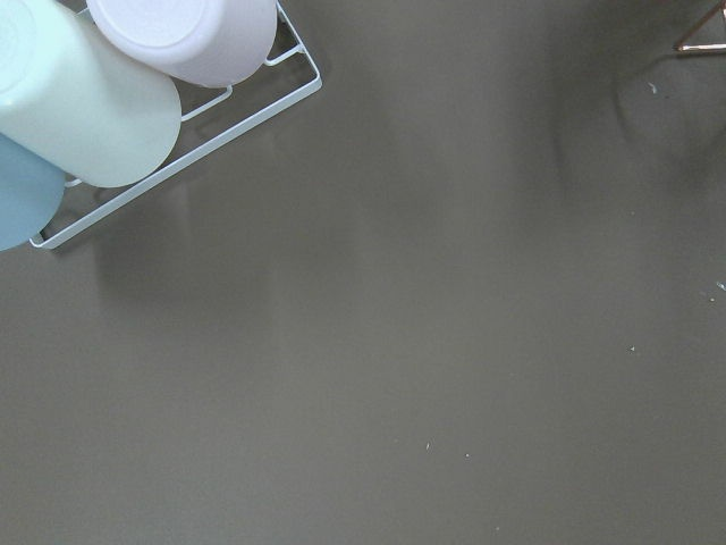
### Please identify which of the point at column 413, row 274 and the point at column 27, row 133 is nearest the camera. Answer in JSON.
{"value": "point at column 27, row 133"}

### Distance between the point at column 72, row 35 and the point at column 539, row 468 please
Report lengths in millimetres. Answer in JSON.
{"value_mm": 353}

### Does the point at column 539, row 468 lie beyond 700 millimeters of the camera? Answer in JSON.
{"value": false}

